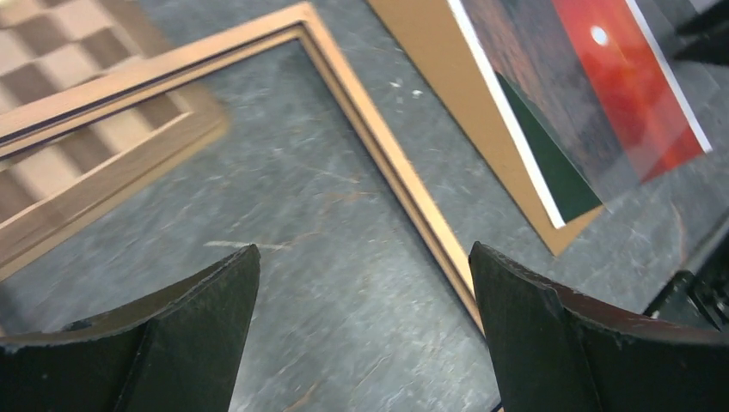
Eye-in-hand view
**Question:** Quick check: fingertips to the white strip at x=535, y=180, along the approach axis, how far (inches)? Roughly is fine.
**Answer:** About 8 in, forward only.

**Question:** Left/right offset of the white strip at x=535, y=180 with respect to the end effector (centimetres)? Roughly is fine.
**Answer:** It comes to 19 cm right.

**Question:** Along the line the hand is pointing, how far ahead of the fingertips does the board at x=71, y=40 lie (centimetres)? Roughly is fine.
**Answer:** I'd say 20 cm.

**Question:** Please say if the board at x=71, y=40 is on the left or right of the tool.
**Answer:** Left, no doubt.

